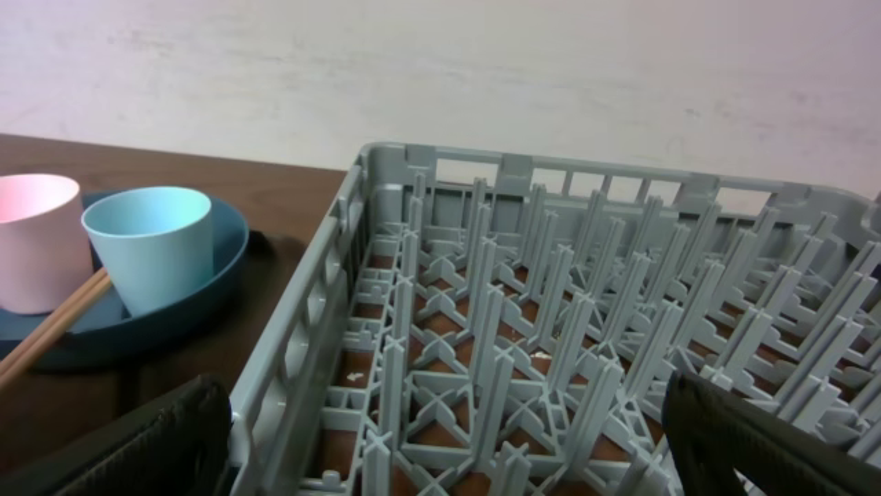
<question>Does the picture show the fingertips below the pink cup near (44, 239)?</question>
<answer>Yes.</answer>
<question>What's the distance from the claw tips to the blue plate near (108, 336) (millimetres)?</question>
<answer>261 mm.</answer>
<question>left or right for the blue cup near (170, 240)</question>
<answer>Left.</answer>
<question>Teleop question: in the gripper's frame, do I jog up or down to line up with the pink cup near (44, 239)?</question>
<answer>Down.</answer>
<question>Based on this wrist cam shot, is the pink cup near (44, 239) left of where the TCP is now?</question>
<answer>Yes.</answer>
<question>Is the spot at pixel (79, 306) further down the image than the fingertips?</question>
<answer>No.</answer>
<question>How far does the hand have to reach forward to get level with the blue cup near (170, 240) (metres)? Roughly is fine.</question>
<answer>0.18 m.</answer>
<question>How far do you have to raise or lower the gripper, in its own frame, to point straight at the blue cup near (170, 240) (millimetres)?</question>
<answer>42 mm down.</answer>
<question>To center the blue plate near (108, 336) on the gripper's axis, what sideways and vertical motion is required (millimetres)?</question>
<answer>198 mm to the left, 89 mm down.</answer>
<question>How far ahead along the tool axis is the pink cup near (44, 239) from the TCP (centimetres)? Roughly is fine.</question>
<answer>19 cm.</answer>
